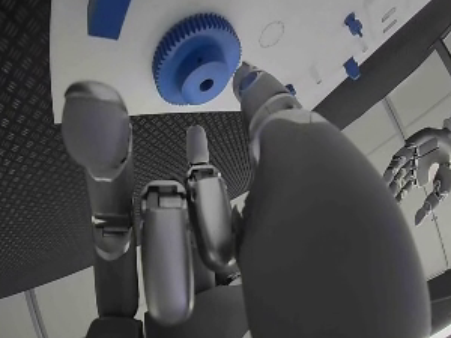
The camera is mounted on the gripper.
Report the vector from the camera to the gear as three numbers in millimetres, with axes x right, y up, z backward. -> (-30, 53, -111)
